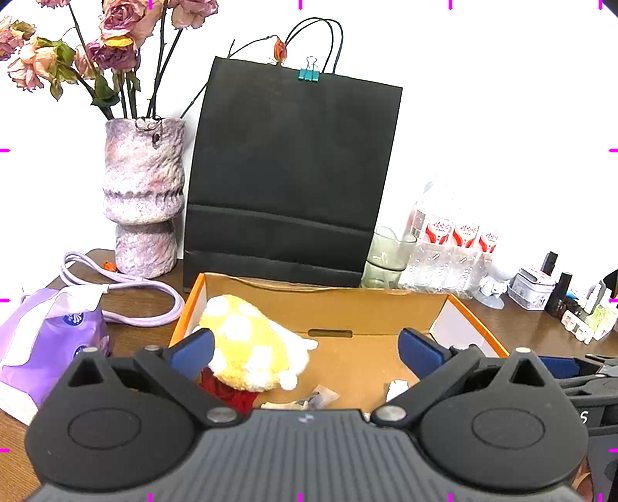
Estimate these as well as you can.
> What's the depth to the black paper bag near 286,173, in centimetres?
35.2 cm.
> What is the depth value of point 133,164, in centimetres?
31.1 cm.
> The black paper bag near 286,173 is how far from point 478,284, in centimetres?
45.8 cm.
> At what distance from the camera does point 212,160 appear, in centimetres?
33.2 cm.
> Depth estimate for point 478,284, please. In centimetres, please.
53.4 cm.
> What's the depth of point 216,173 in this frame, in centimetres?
34.0 cm.
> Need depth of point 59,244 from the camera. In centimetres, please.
45.7 cm.
